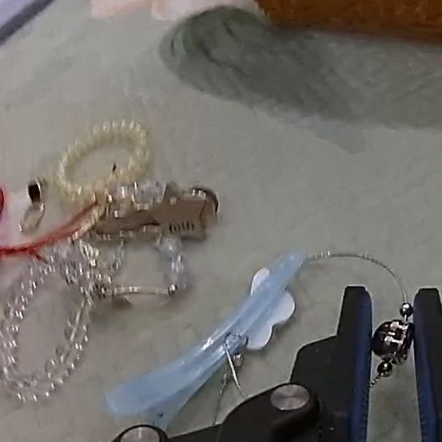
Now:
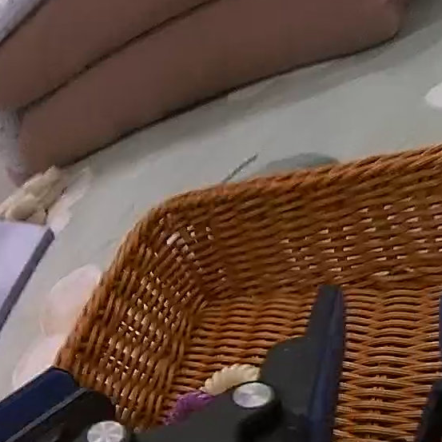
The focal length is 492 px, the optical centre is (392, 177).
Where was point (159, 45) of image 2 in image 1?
out of view
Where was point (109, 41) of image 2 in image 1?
out of view
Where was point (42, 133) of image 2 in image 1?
out of view
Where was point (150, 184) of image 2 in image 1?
out of view
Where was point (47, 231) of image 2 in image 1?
out of view
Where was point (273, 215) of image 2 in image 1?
out of view
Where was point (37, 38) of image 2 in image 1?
out of view
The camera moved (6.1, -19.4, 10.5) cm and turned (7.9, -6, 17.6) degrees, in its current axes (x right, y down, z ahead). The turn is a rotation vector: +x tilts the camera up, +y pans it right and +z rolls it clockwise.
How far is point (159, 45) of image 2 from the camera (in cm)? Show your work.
Match in image 1: out of view, so can't triangulate
Depth by eye ≈ 50.6 cm
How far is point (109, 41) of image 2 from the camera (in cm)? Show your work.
Match in image 1: out of view, so can't triangulate
Depth by eye ≈ 50.5 cm
